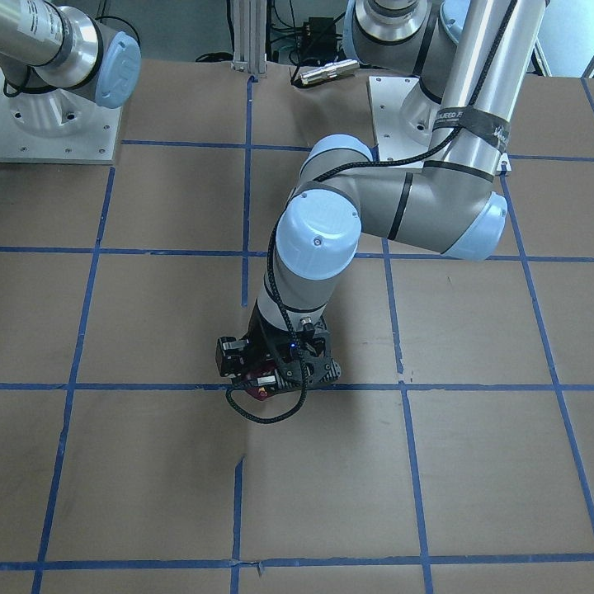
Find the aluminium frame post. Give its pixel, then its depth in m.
(249, 46), 1.145 m
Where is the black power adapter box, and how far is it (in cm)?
(318, 38), 224.2 cm
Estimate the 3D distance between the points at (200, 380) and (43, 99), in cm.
58.1
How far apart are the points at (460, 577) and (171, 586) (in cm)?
36.9
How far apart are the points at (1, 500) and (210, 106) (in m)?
0.79
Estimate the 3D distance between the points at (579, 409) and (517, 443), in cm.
11.7
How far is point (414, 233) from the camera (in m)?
0.60
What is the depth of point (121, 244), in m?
0.97
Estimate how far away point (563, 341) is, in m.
0.91
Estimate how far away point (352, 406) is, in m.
0.84
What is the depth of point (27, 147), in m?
1.05
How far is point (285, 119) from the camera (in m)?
1.14
